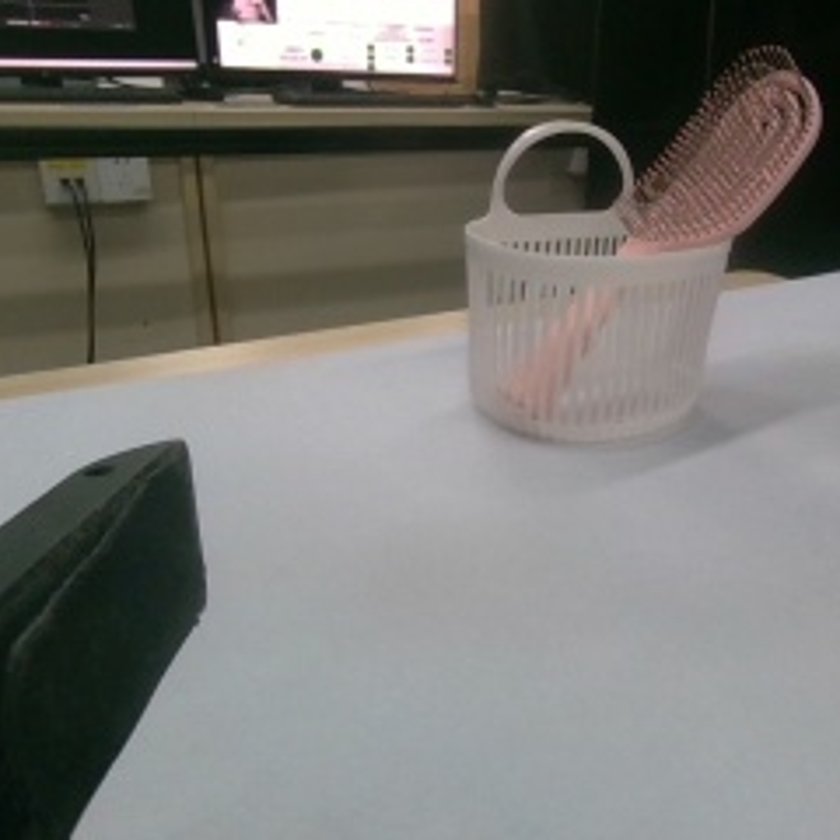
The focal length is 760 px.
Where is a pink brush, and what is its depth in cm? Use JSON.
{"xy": [719, 176], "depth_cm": 36.9}
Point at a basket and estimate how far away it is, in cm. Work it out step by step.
Location: (589, 320)
Opposite edges: (470, 281), (719, 281)
Apparent size = 719 - 470 = 249 px
Real size ≈ 11.8 cm
Distance = focal length * real size / apparent size = 760 * 11.8 / 249 = 36.0 cm
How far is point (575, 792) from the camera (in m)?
0.193
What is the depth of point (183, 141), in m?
1.312
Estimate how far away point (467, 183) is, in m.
1.634
